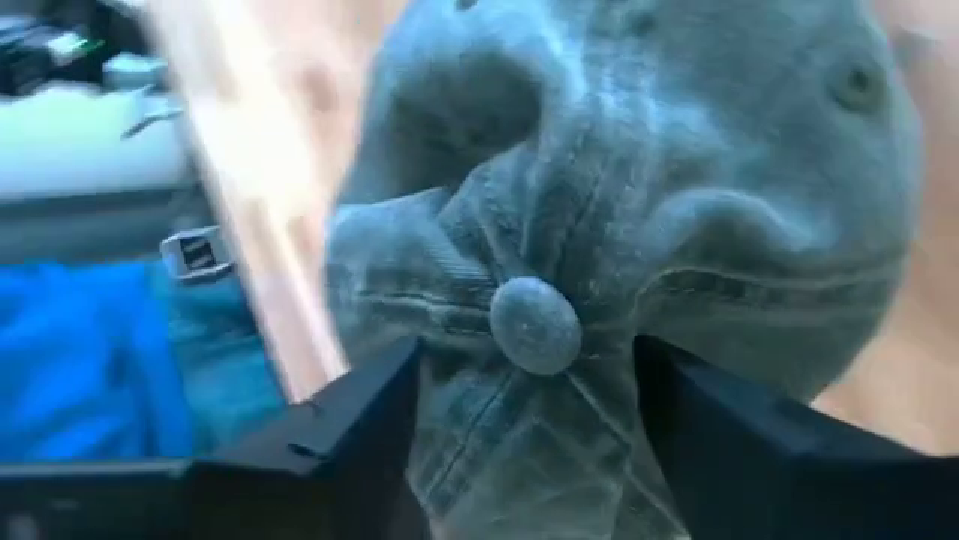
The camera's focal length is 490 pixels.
The camera depth at the crown button at pixel column 535, row 324 is 93 millimeters.
The estimated width of the crown button at pixel column 535, row 324 is 20 millimeters.
